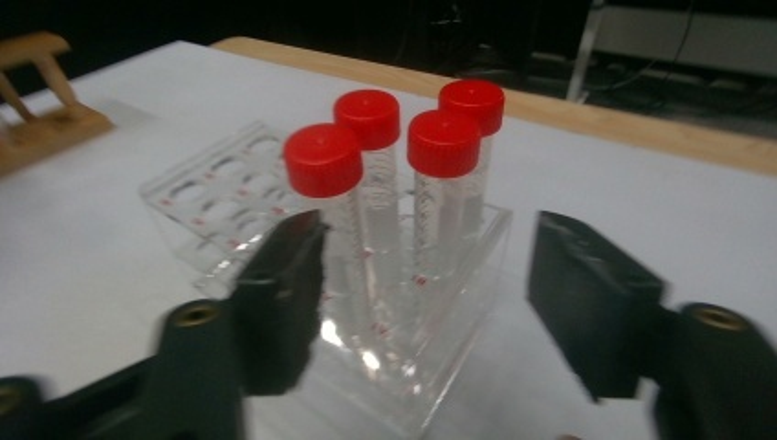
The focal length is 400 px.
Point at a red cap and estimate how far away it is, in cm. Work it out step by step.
Pixel: (321, 154)
Edges: (286, 168), (360, 153)
Apparent size = sqrt((360 - 286)^2 + (168 - 153)^2) = 76 px
True size ≈ 1.9 cm
Distance = focal length * true size / apparent size = 400 * 1.9 / 76 = 10.0 cm
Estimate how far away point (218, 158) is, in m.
0.206
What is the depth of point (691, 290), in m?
0.215
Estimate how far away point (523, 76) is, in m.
1.585
